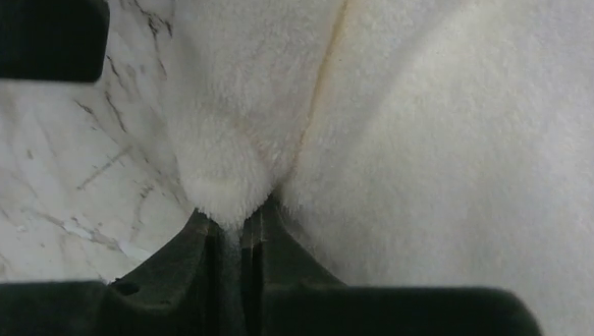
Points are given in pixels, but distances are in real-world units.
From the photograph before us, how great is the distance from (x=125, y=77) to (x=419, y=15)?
0.348 ft

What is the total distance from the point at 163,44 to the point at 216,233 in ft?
0.272

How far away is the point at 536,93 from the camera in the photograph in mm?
124

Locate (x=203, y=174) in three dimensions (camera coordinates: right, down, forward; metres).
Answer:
(-0.025, 0.002, 0.116)

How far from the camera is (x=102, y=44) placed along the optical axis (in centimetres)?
6.7

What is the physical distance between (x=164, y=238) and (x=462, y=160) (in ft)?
0.356

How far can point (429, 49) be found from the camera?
0.406ft

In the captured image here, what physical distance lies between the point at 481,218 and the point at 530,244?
0.047 ft

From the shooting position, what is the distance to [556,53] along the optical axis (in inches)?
4.79

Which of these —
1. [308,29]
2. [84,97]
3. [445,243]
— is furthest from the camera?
[84,97]

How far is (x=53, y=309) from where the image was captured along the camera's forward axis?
31 millimetres

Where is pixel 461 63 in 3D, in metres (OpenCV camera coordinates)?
(0.045, -0.029, 0.125)

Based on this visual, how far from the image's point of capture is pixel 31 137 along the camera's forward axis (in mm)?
175

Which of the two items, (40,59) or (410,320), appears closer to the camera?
(410,320)

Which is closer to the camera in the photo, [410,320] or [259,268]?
[410,320]

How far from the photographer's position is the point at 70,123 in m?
0.169

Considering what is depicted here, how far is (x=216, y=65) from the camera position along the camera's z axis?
0.111 metres

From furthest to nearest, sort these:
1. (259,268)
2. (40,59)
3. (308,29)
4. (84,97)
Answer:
(84,97), (308,29), (259,268), (40,59)

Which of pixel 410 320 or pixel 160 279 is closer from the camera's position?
pixel 410 320

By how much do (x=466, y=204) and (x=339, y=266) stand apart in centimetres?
4.1

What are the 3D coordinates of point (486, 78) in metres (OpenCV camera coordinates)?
(0.052, -0.025, 0.125)

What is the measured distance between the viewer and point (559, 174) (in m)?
0.125
